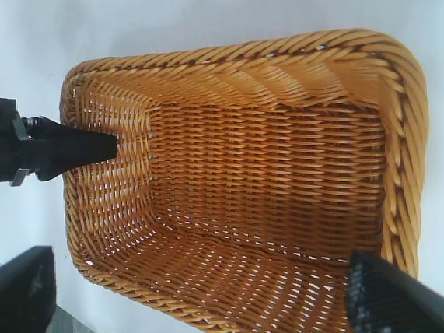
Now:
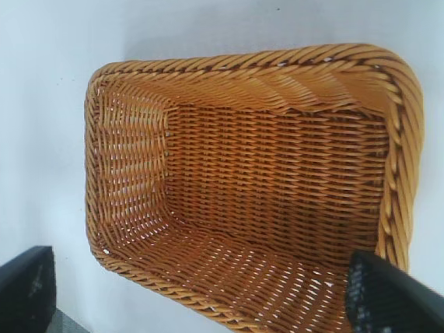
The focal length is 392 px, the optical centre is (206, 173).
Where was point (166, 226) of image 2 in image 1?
[152, 233]
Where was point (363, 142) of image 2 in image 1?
[357, 137]
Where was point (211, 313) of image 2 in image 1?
[205, 326]
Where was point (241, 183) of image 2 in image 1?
[230, 184]
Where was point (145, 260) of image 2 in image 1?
[132, 270]
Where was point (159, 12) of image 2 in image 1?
[137, 7]
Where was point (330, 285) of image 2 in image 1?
[330, 289]
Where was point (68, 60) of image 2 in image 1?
[42, 62]
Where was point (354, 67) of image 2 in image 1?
[350, 54]
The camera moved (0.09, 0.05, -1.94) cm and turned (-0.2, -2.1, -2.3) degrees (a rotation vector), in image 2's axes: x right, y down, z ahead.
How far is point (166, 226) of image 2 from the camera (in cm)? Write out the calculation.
Same point in image 1: (152, 233)
Lens distortion: small
Without the rotation = (152, 233) rotated by (0.2, 2.1, 2.3) degrees = (164, 229)
Disparity in y = 229 − 226 = 3 px, too small to triangulate
Estimated depth ≈ 41.8 cm
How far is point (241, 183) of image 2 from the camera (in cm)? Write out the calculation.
Same point in image 1: (230, 184)
Lens distortion: small
Without the rotation = (230, 184) rotated by (0.2, 2.1, 2.3) degrees = (244, 184)
Disparity in x = 244 − 241 = 3 px, too small to triangulate
Estimated depth ≈ 35.8 cm
